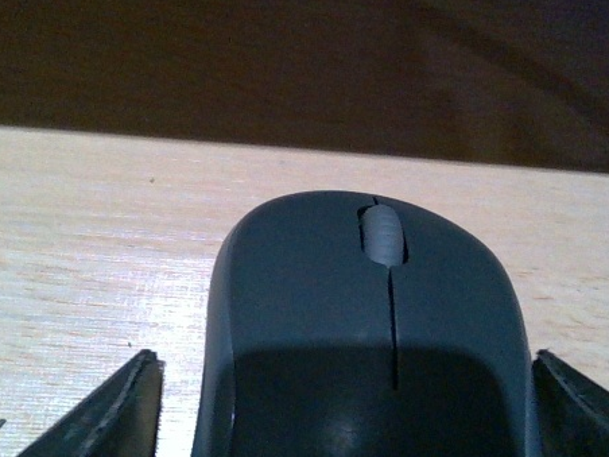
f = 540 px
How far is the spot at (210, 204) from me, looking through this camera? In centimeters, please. 12.6 cm.
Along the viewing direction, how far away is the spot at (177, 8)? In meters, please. It's 0.156 m away.
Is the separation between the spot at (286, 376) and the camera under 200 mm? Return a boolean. true
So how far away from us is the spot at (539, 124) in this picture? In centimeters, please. That's 15.4 cm.
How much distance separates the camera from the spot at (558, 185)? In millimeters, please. It's about 143 mm away.
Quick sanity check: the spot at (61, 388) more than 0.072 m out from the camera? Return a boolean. true
